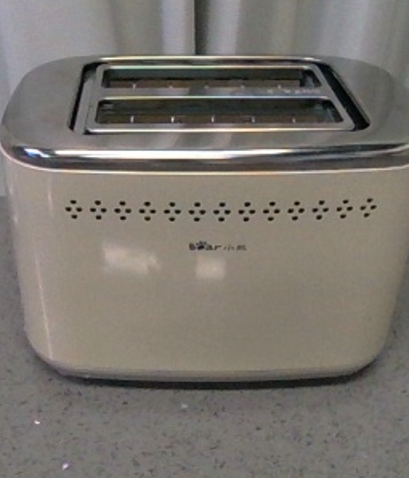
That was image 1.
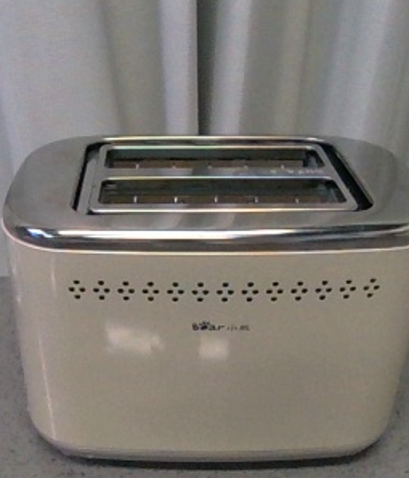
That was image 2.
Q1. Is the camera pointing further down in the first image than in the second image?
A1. Yes

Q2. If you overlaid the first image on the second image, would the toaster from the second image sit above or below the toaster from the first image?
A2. Below

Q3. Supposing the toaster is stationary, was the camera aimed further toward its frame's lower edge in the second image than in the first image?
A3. No

